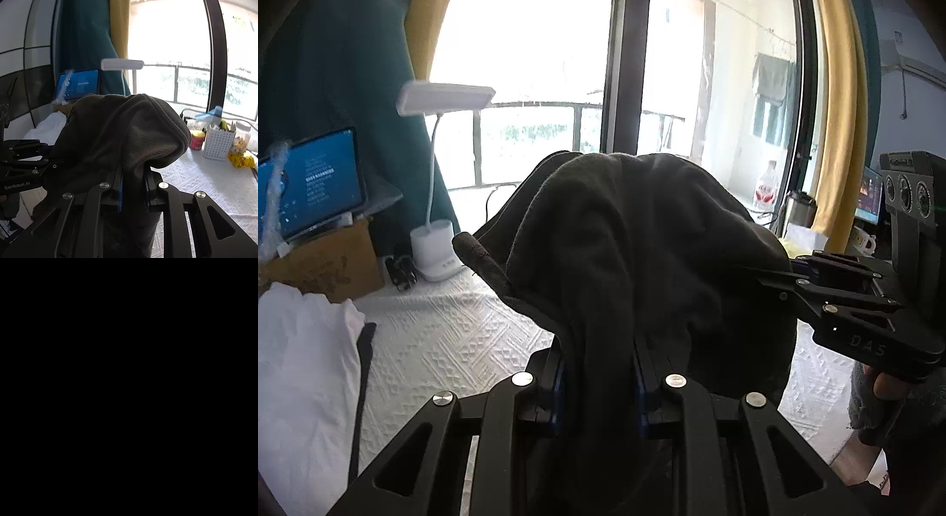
[request] Looking at this photo, what's the depth of the red can at (197, 139)? (Unit: inches) Tell me briefly.
[reply] I'd say 15.2in.
[request] Which lies at the greater depth: the spot at (145, 54) or the white basket at (218, 141)? Tell me briefly.
[reply] The spot at (145, 54) is further away.
[request] is the camera less than 30in away from the spot at (203, 97)
[reply] No
[request] Could you tell me how far apart the white basket at (218, 141) and the spot at (159, 143) really are? (Unit: inches) Tell me briefly.
[reply] I get 13.1in.
[request] What is the range offset of the spot at (55, 39) behind the spot at (159, 143)? (Unit: inches) Tell me briefly.
[reply] by 14.0in
[request] Quick one: depth of the spot at (109, 155)? (Unit: inches) Tell me briefly.
[reply] About 5.2in.
[request] how far away is the spot at (177, 169) from the camera in this shot
(Unit: inches) Tell me briefly.
[reply] It's about 13.0in away.
